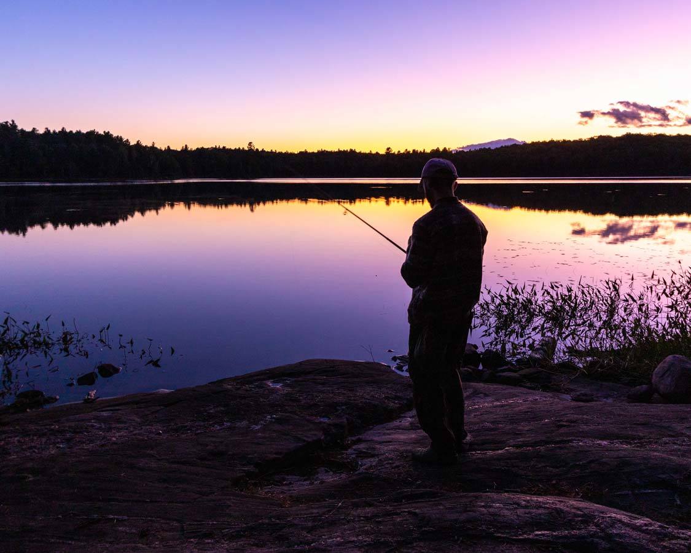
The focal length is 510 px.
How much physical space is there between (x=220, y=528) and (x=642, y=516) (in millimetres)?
2694

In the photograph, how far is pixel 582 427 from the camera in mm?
4965

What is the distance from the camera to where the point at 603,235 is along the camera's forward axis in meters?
27.4

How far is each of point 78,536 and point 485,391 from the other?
18.5 feet

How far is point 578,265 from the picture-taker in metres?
19.7

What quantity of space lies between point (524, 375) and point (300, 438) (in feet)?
17.8

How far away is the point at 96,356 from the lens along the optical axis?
418 inches

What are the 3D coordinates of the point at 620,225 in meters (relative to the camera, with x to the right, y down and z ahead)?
(16.91, -3.15, 31.61)

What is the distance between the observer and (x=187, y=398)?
664 centimetres

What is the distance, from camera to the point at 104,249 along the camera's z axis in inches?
978

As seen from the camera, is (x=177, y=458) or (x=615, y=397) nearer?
(x=177, y=458)

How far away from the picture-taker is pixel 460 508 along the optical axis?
3.22 meters

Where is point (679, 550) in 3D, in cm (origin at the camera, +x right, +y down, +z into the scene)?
(173, 142, 266)

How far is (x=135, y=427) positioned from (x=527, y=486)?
164 inches

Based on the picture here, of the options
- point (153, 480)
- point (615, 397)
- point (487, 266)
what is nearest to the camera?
point (153, 480)

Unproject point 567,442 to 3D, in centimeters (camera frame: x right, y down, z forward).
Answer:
(195, 146, 453)

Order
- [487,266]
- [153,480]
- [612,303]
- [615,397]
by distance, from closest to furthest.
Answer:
[153,480] → [615,397] → [612,303] → [487,266]

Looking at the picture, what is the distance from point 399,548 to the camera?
283 centimetres

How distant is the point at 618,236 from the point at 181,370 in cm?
2437

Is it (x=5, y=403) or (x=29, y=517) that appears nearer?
(x=29, y=517)

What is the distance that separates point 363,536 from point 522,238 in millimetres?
26379

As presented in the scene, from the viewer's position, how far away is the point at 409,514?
325cm

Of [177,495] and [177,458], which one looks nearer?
[177,495]
